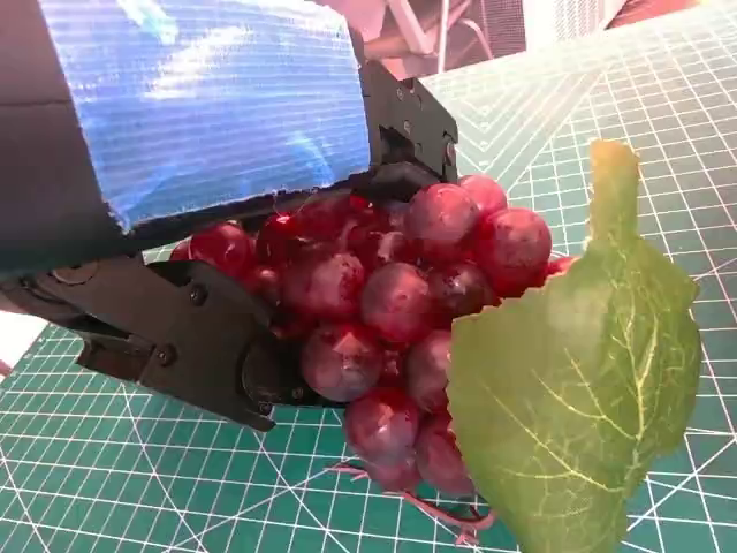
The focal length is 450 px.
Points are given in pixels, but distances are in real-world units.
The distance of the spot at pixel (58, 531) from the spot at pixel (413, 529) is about 0.12 meters.
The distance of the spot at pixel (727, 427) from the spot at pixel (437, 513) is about 0.07 meters.
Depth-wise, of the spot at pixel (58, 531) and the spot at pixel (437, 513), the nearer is the spot at pixel (437, 513).
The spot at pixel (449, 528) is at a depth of 0.11 meters.
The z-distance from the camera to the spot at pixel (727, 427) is 0.10 meters.
